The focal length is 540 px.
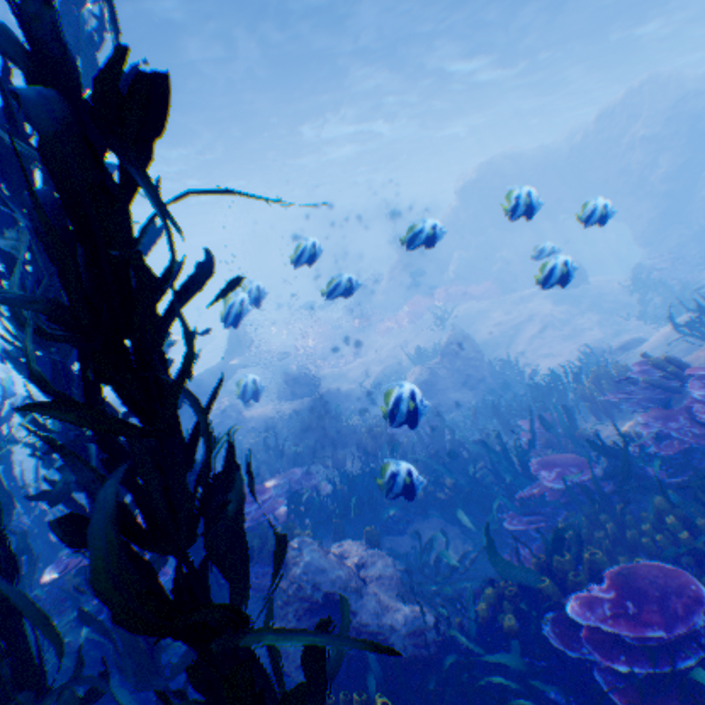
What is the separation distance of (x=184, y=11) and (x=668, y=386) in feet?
54.1

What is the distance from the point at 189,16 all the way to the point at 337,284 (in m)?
13.3

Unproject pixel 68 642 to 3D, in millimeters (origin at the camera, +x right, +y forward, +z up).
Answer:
(-2858, 5427, -2944)

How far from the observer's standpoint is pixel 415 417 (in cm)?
557

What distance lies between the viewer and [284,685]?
94.9 inches

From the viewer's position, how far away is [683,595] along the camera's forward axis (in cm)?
453

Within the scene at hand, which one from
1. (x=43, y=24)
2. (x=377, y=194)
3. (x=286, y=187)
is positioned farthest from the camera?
(x=377, y=194)

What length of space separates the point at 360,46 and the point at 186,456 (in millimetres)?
22824

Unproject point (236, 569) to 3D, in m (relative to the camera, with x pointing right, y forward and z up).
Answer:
(-0.46, 2.17, -0.88)

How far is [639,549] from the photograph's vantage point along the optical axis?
6494mm

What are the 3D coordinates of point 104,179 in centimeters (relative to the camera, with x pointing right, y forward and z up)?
(-76, 171, 53)

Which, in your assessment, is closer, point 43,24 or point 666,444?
point 43,24

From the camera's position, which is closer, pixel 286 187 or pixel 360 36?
pixel 360 36

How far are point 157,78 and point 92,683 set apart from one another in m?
2.63

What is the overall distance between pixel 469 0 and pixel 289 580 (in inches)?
821

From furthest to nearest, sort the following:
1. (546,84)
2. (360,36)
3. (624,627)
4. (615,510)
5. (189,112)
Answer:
(546,84) > (189,112) > (360,36) > (615,510) > (624,627)

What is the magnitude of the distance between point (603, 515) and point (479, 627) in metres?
2.29

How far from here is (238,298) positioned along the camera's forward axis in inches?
292

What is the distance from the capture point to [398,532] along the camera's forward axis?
28.3 ft

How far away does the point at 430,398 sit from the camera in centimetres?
1593

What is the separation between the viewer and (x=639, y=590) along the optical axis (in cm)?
468

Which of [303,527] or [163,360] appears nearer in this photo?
[163,360]

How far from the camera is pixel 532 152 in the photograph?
2771 centimetres
